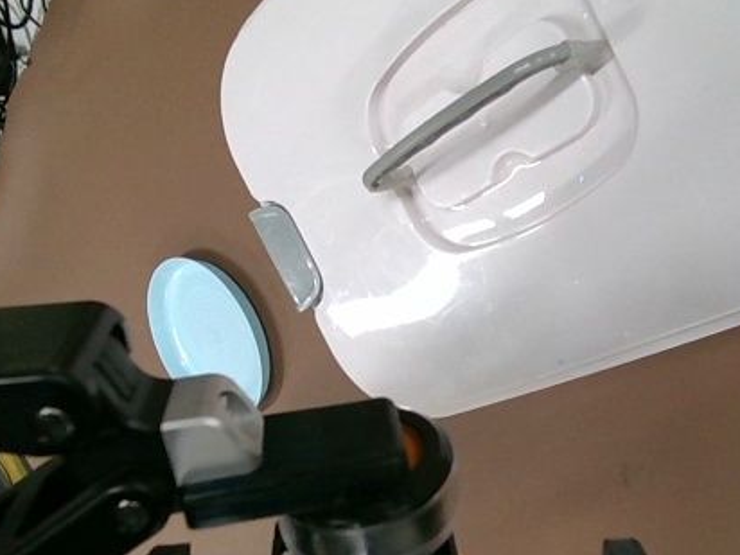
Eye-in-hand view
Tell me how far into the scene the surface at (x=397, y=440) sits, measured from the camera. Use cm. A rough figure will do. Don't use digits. Nineteen centimetres.
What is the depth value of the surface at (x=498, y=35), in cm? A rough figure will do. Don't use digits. Twenty-nine centimetres.
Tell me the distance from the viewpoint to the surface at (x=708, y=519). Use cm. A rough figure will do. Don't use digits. Forty-four centimetres.
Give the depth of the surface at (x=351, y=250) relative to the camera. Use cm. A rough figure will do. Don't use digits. Thirty-eight centimetres.
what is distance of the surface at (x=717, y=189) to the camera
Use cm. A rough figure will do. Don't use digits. Twenty-five centimetres.
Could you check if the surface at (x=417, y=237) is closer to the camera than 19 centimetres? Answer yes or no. No.
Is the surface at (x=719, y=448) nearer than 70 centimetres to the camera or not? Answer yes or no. Yes.
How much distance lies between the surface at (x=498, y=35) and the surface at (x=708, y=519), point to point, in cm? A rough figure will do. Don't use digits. Thirty-five centimetres.
